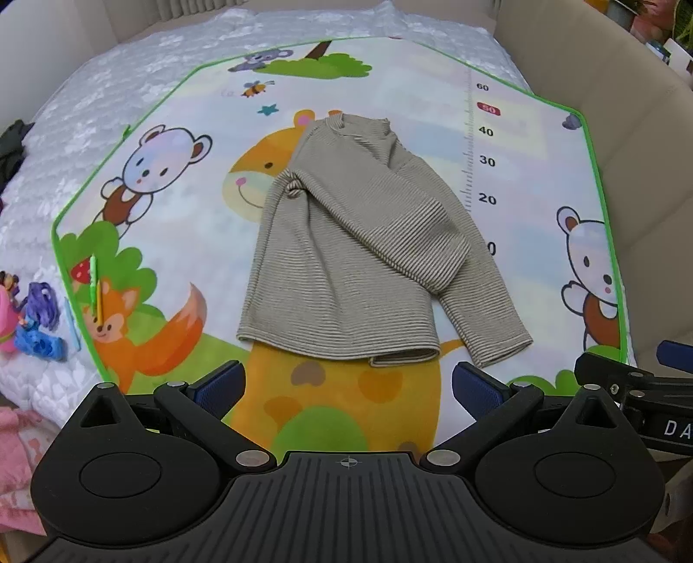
the striped garment @ (364, 233) measured width - 33.2 cm.
the striped garment @ (364, 233) observed depth - 39.4 cm.
spatial distance the beige headboard @ (571, 53) to the striped garment @ (364, 233) - 76.6 cm.
the beige headboard @ (571, 53) depth - 50.8 cm.
